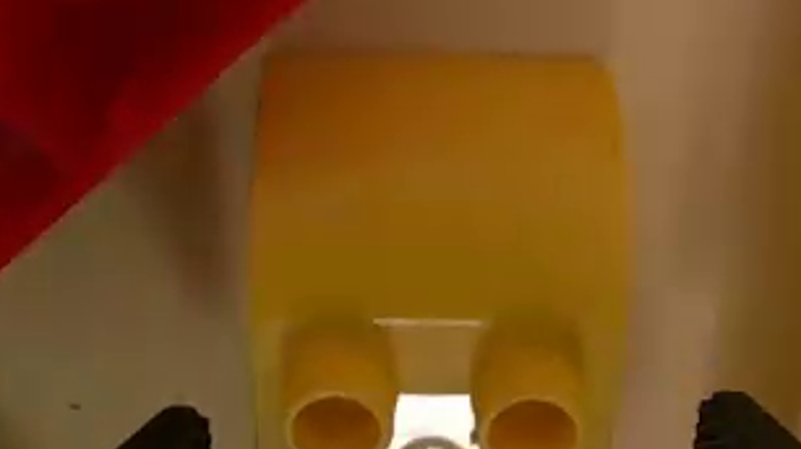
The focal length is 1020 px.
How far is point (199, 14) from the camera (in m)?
0.076
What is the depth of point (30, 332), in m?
0.111
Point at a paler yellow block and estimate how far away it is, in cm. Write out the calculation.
Pixel: (437, 220)
Opposite edges: (251, 336), (624, 336)
Apparent size = 624 - 251 = 373 px
Real size: about 3.1 cm
Distance from the camera = focal length * real size / apparent size = 1020 * 3.1 / 373 = 8.5 cm
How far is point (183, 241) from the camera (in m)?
0.106
